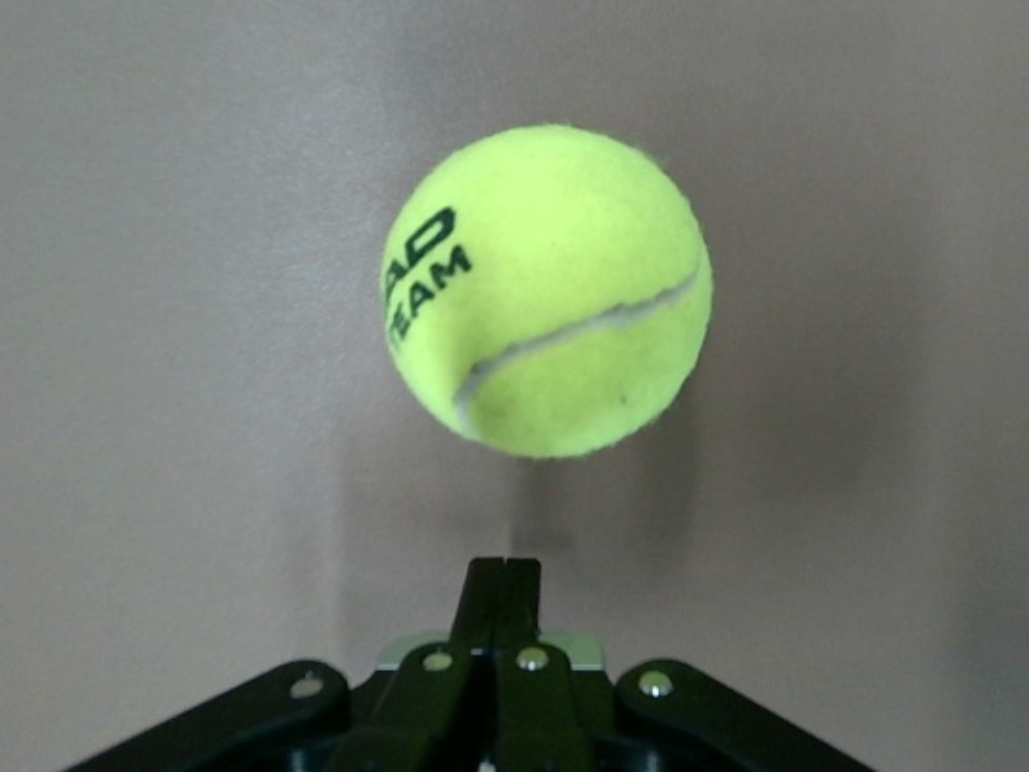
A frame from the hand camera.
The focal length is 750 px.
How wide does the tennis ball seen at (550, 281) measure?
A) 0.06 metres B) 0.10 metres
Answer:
A
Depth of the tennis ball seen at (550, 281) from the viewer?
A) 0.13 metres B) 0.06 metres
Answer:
A
